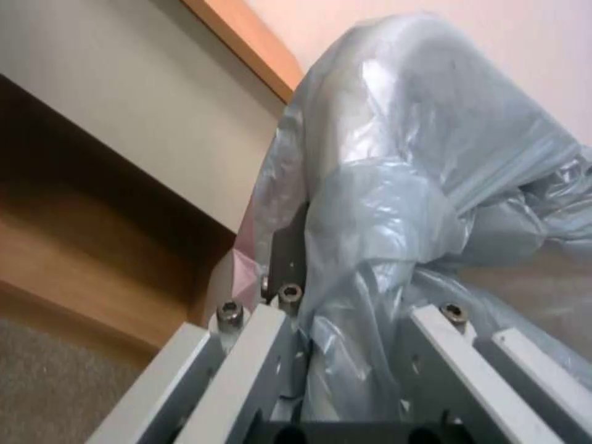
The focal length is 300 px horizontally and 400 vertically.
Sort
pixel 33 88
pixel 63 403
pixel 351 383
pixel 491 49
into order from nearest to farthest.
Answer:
pixel 351 383 < pixel 33 88 < pixel 63 403 < pixel 491 49

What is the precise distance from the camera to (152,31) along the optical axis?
0.273 m

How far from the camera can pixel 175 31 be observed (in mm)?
275

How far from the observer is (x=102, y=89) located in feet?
0.948

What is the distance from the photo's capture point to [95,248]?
1.699 feet

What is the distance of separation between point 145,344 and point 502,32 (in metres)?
0.838

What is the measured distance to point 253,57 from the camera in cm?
27.8

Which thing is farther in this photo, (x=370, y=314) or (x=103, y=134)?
(x=103, y=134)

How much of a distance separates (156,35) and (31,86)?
126 millimetres

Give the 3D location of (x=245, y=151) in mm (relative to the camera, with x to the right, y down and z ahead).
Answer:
(-56, -59, 332)

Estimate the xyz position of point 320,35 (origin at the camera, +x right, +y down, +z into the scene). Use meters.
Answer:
(0.049, -0.285, 0.611)

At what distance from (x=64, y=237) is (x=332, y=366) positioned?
55.9 cm

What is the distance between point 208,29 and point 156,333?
15.27 inches

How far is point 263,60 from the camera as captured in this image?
0.279m

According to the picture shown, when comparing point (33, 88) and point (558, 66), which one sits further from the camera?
point (558, 66)

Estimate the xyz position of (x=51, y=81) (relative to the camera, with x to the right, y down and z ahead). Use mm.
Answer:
(-231, -100, 282)

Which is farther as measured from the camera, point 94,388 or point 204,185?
point 94,388

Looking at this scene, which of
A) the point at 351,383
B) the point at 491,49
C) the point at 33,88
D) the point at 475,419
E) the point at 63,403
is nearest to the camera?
the point at 475,419

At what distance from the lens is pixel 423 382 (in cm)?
8.5

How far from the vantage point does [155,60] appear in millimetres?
284

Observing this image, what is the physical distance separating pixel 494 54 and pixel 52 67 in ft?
2.572

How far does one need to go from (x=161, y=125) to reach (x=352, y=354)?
0.939ft

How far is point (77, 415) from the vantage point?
0.441 m
